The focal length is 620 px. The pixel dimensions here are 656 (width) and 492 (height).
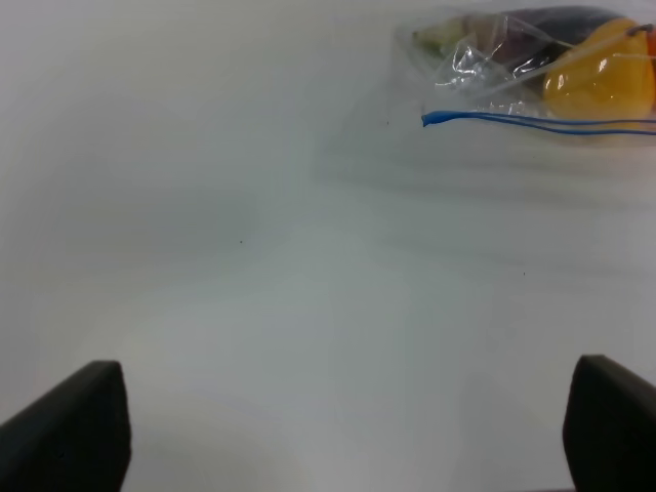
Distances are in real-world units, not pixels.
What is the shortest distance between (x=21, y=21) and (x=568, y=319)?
0.407m

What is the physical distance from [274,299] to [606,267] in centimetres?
18.1

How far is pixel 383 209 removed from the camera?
0.359 m

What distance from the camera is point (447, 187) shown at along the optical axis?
367 mm

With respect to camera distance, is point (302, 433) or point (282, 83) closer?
point (302, 433)

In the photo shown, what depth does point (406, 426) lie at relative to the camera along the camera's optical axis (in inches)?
11.61

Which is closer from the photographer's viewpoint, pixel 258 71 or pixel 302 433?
pixel 302 433

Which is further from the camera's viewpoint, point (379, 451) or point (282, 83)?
point (282, 83)

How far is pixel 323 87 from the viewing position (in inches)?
16.06

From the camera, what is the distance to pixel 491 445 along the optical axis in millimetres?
291

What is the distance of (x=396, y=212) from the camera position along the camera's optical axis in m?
0.358

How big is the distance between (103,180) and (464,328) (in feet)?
0.731

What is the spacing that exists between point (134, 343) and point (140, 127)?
144mm

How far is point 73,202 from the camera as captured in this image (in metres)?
0.361

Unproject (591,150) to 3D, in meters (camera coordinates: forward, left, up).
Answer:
(0.383, -0.161, 0.056)

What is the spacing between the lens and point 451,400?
0.991 feet

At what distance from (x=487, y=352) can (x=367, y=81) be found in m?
0.195

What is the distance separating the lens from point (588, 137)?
0.389 metres

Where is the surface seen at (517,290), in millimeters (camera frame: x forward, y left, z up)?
(333, -101, -26)

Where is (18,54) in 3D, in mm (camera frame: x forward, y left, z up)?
(422, 207, 126)

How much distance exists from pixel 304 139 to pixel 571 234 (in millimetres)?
165
